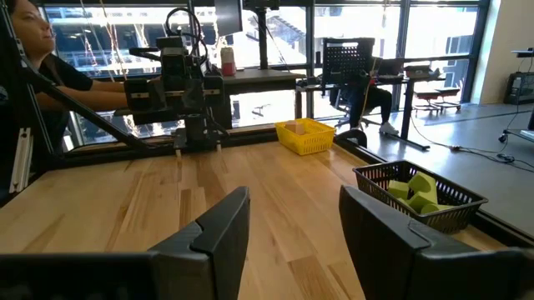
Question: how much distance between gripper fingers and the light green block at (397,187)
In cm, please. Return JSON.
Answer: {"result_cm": 36.6}

